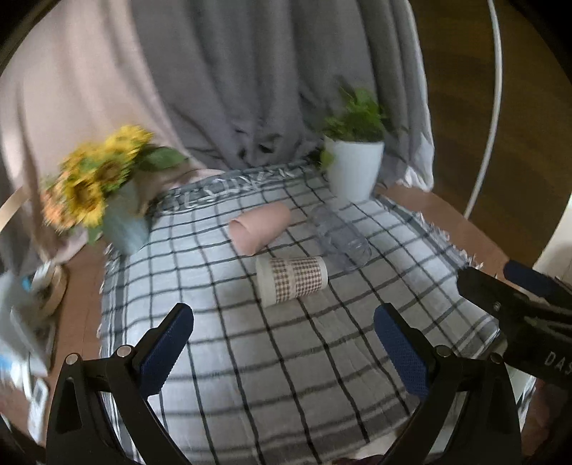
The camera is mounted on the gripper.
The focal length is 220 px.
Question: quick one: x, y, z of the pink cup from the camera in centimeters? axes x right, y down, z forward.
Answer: -4.0, -2.2, 36.9

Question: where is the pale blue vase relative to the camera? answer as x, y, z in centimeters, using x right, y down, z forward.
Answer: -33.0, -4.2, 37.2

